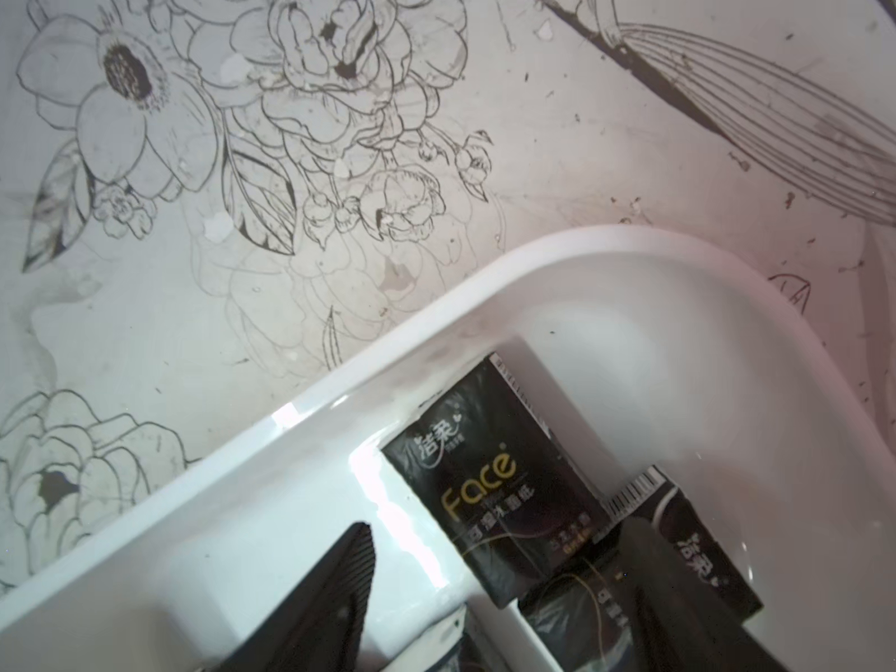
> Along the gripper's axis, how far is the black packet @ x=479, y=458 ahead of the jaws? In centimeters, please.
About 2.8 centimeters
